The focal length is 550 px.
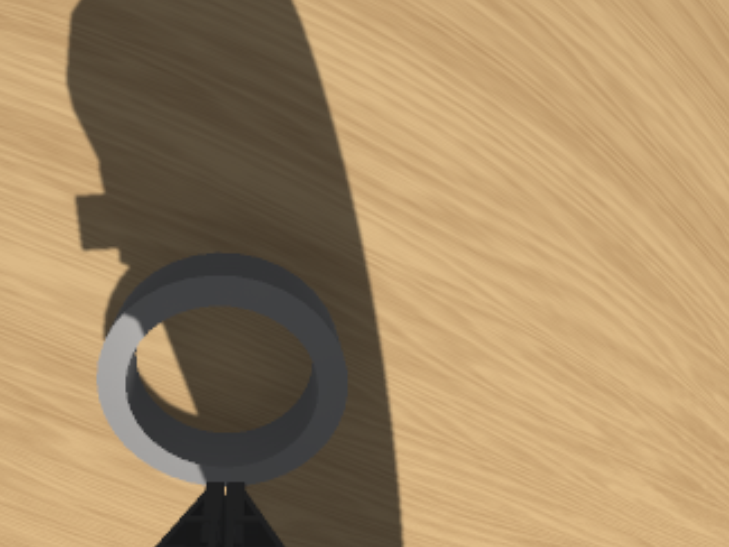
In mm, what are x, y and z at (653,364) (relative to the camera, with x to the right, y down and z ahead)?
(158, 41, 269)

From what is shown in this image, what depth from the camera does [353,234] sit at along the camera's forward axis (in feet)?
0.70

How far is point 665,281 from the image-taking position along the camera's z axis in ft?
0.82

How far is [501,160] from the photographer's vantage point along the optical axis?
21.4cm

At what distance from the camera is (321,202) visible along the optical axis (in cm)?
20.7

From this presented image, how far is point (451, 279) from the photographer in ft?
0.75

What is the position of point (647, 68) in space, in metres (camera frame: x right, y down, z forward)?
(0.124, -0.092, 0.209)

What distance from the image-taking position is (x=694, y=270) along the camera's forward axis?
251 mm

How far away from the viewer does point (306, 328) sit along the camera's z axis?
198 mm

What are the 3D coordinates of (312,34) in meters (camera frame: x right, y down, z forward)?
(-0.015, -0.085, 0.184)

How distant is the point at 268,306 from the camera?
0.19 metres

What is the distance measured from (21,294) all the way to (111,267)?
4.3 cm

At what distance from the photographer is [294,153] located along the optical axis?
0.651 ft
